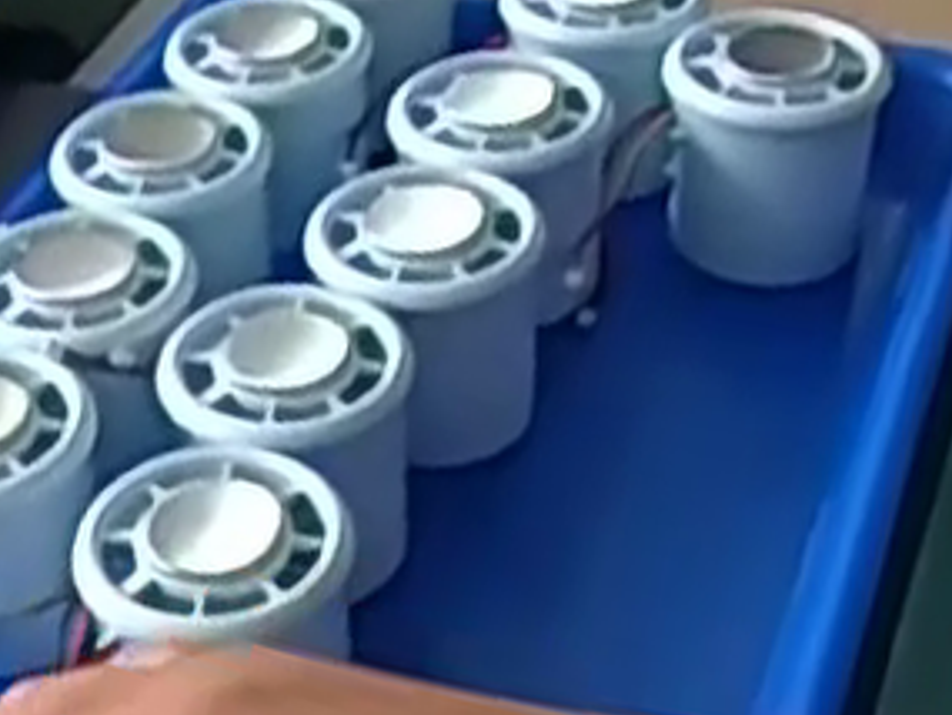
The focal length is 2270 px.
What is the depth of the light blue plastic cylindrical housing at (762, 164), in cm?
58.9
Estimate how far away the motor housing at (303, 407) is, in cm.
51.3
